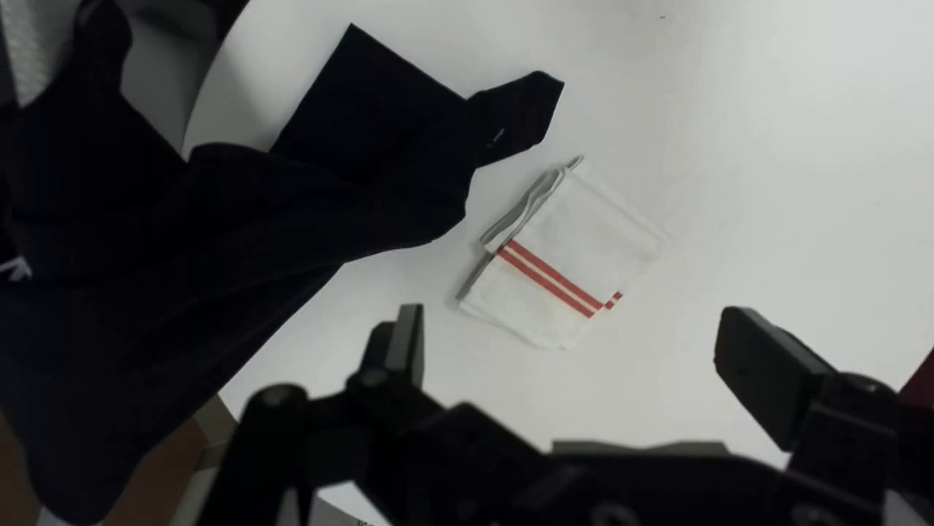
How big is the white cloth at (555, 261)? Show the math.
Actual size ≈ 18.5 cm
Endpoints: (499, 324), (616, 196)
Apparent size = √((616 − 499)² + (324 − 196)²) = 173 px
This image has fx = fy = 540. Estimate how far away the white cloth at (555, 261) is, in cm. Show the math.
Depth = focal length × actual size / apparent size = 540 × 18.5 / 173 = 57.7 cm
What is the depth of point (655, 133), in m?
0.507
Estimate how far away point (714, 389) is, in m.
0.654
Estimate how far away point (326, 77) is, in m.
0.470
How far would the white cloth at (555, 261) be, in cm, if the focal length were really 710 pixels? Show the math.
Depth = focal length × actual size / apparent size = 710 × 18.5 / 173 = 75.9 cm
